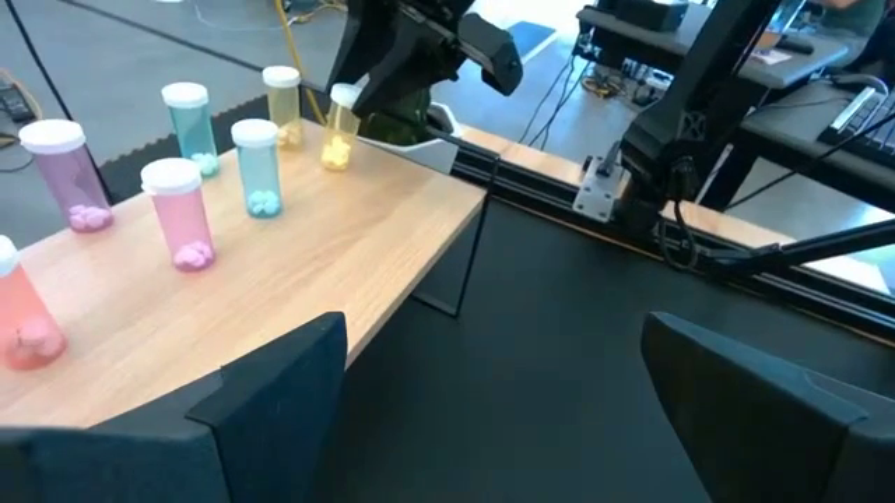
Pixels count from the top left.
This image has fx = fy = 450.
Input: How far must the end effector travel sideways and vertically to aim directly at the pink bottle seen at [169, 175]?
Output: 153 mm to the left; 16 mm up.
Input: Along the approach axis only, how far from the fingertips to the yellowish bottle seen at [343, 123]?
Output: 259 mm.
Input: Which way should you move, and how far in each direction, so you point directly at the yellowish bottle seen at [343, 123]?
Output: 93 mm to the left; 33 mm up.
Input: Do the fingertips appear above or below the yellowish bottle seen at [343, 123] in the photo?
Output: Below.
